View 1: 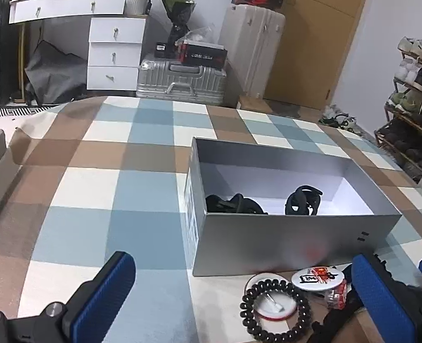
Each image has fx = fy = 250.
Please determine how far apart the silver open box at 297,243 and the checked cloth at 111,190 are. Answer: 178 mm
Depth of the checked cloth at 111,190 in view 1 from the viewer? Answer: 238 mm
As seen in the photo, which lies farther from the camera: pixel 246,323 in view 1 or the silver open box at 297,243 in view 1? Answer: The silver open box at 297,243 in view 1
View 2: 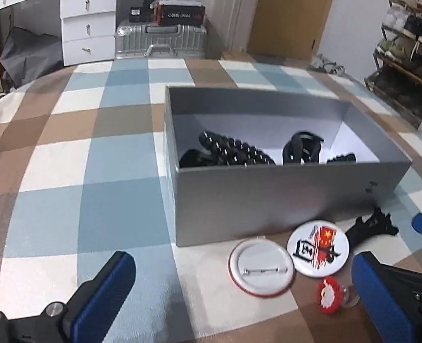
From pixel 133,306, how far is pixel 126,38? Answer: 1271 mm
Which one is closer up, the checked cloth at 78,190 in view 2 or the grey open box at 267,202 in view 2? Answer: The grey open box
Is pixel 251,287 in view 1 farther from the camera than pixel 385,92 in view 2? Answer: Nope
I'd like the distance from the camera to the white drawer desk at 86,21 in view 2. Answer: 1142 mm
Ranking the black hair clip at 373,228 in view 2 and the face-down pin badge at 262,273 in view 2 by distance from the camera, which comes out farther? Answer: The black hair clip
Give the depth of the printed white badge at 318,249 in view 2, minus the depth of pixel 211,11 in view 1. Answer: -1472 mm
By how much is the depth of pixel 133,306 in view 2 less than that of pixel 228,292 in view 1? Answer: 47 mm
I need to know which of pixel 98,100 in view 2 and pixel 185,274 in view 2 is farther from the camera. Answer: Pixel 98,100 in view 2
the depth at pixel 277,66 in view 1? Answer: 2004 mm
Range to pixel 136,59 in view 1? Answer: 1387 mm
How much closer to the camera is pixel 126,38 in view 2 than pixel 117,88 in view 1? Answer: 378 mm
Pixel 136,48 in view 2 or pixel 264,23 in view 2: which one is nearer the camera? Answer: Pixel 136,48 in view 2
